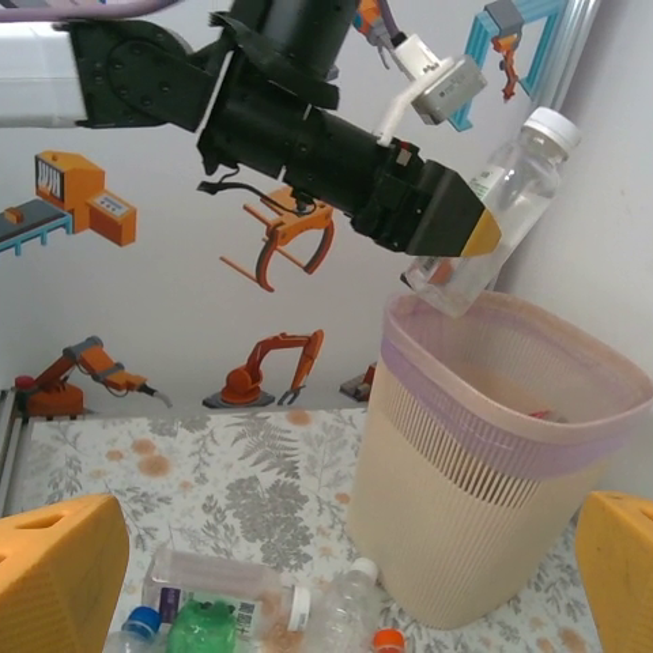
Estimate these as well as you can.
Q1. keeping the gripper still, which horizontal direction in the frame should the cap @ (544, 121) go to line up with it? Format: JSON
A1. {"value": "left"}

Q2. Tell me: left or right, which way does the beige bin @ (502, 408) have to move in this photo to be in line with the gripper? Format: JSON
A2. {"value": "left"}

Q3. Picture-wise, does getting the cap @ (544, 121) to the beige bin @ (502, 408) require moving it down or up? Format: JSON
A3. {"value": "down"}

